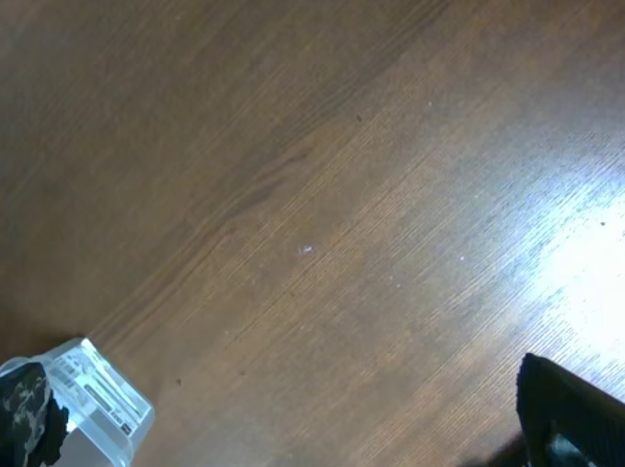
- Looking at the image, how far left or right of the fingertips is the container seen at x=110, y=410? (in cm) Round it. Answer in JSON. Use signs: + is left.
- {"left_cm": 13}
- Teleop check — nudging the hand 40 cm forward, would it still be short of the container? Answer in JSON.
- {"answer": false}
